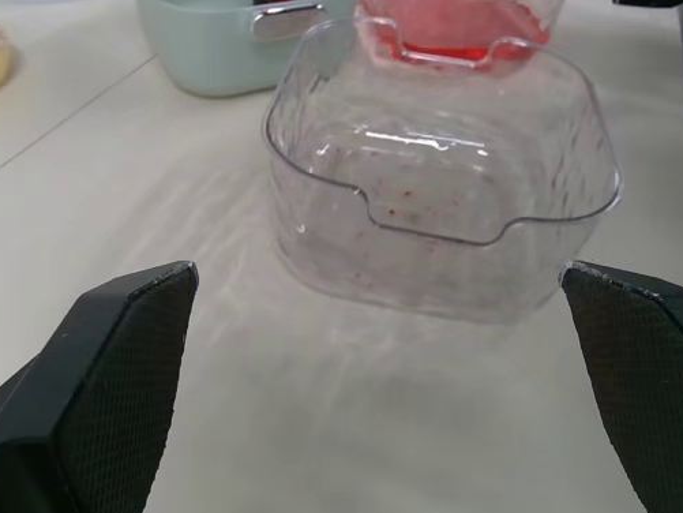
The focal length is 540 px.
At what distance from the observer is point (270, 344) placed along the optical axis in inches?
9.12

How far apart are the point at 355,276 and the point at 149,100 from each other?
0.656ft

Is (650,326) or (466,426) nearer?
(650,326)

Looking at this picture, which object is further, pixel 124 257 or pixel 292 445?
pixel 124 257

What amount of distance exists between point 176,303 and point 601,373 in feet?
0.234

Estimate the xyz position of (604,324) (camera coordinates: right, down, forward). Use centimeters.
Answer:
(4.3, 1.1, 8.8)

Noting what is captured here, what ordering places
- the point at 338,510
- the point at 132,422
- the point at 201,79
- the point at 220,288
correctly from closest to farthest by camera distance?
the point at 132,422, the point at 338,510, the point at 220,288, the point at 201,79

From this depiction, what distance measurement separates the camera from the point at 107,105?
0.343 metres

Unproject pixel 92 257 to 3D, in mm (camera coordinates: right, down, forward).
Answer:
(-120, 0, 255)

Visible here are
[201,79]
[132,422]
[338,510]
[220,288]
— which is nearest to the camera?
[132,422]

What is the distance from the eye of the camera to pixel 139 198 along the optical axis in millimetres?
286

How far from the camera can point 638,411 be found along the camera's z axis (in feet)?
0.260

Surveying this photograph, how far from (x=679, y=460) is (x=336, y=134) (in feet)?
0.943

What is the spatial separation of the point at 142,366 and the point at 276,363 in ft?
0.510

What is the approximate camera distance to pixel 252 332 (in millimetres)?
235

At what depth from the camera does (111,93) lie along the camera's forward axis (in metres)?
0.352

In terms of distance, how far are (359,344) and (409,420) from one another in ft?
0.129

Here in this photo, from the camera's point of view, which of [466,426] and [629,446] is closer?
[629,446]

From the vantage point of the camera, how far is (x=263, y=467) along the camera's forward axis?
0.195 metres

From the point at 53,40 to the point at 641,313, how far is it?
1.458ft

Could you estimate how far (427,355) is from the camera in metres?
0.236

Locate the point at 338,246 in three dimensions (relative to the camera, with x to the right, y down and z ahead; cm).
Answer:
(-0.1, -0.5, 24.6)

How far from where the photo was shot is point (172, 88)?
0.363m
